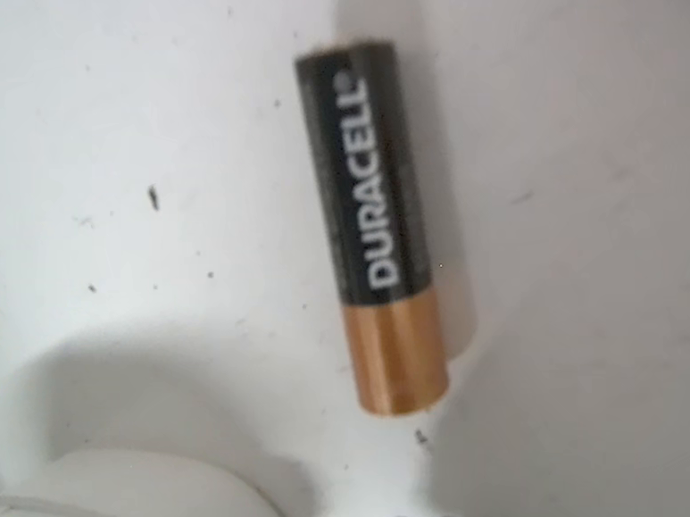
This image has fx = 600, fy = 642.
Query: Width across the black-and-copper battery, please. Report lengths in millimetres. A rough figure will do.
Result: 13 mm
Query: What size is the black-and-copper battery along its longest edge, in millimetres? A rough figure will do.
Result: 49 mm
Query: Guess how far the black-and-copper battery is from the lens. Report lengths in millimetres. A rough figure will do.
Result: 77 mm
